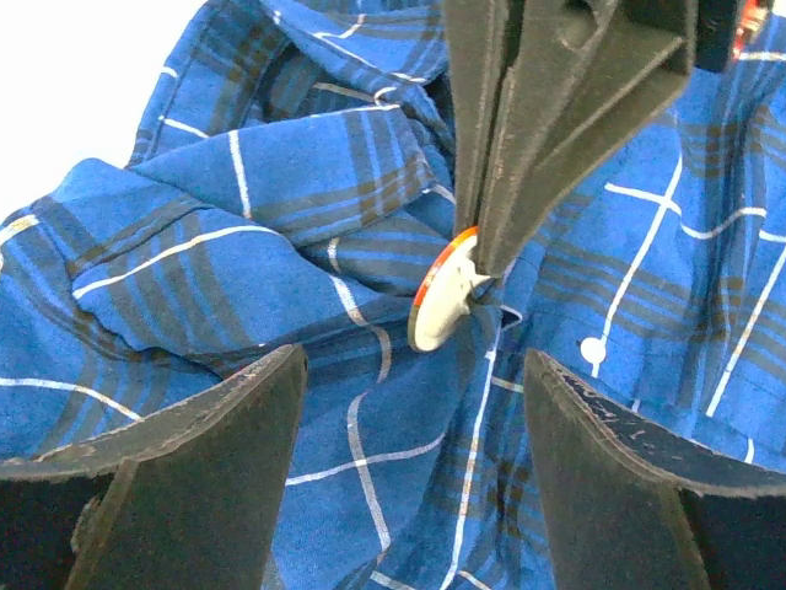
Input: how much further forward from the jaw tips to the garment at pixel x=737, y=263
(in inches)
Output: 3.8 in forward.
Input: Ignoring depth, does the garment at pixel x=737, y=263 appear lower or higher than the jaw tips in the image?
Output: Higher.
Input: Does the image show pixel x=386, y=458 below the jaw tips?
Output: Yes.
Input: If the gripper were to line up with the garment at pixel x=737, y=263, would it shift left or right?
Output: Right.
